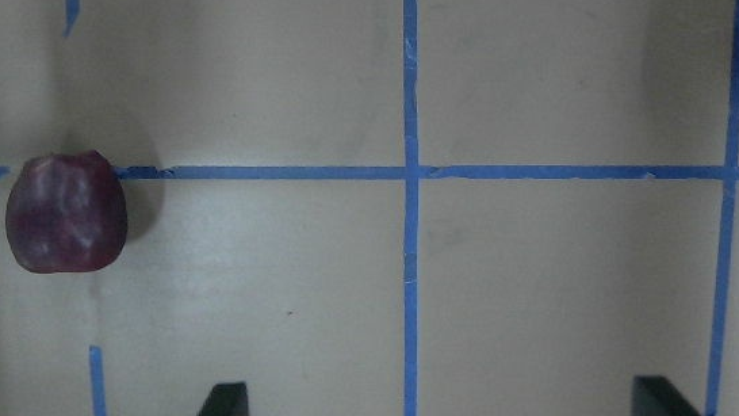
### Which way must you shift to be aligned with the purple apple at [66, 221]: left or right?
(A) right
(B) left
(B) left

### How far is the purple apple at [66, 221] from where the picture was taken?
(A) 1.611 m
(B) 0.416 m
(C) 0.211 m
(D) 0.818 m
(B) 0.416 m

